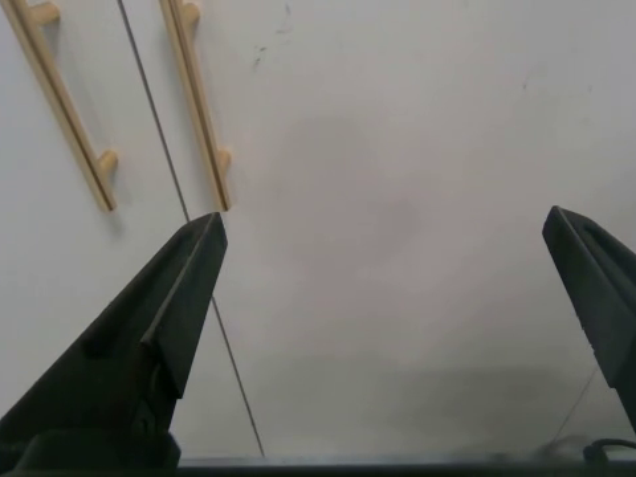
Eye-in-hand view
- Now determine: the surface at column 573, row 415 or the surface at column 361, row 306, which is farther from the camera?
- The surface at column 573, row 415.
- Would you say the pale cabinet door at pixel column 436, row 198 lies more than 600mm from where the camera is? Return a boolean.
- False
- Would the surface at column 407, row 117 be more than 180mm from the camera in this shot? Return a boolean.
- True
- Given the surface at column 402, row 440 and the surface at column 395, row 20, return the one farther from the camera.
- The surface at column 402, row 440.
- Give the 3D distance separating the pale cabinet door at pixel column 436, row 198 and the surface at column 347, row 301.
- About 132mm.
